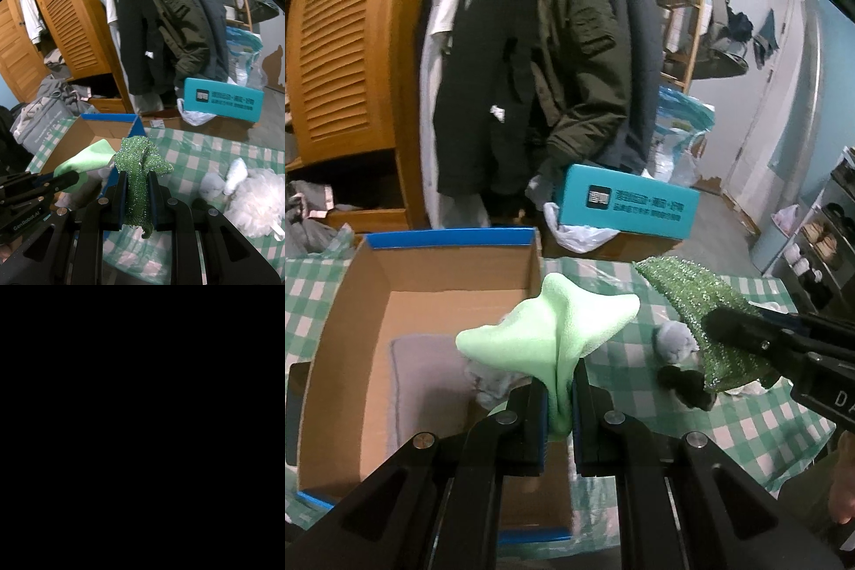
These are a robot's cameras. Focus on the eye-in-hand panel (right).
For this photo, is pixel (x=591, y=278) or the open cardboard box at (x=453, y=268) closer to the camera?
the open cardboard box at (x=453, y=268)

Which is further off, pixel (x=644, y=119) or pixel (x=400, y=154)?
pixel (x=400, y=154)

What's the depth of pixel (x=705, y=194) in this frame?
around 170.6 cm

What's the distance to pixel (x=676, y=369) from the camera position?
around 33.5 cm

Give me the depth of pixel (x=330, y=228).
around 63.0 cm

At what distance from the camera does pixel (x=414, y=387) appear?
around 23.6 cm

